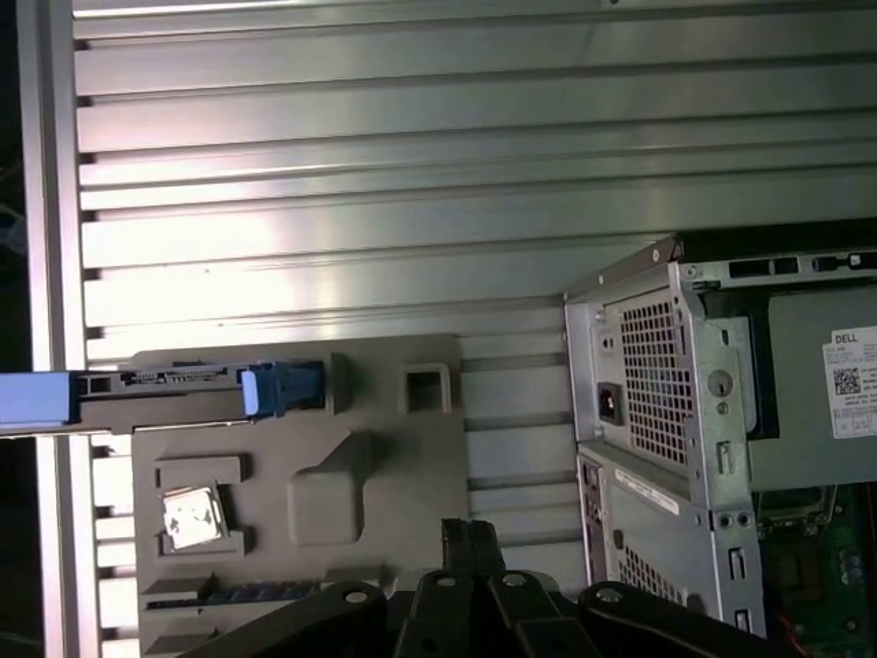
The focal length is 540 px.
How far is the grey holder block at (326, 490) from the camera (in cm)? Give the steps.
Real span: about 3.0 cm
Edges: (288, 490), (362, 490)
Span in pixels = 362 - 288 = 74 px
Depth = focal length * real span / span in pixels = 540 * 3.0 / 74 = 21.9 cm
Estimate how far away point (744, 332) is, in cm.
19.9
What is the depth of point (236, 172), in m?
0.369
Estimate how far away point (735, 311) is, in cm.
19.9
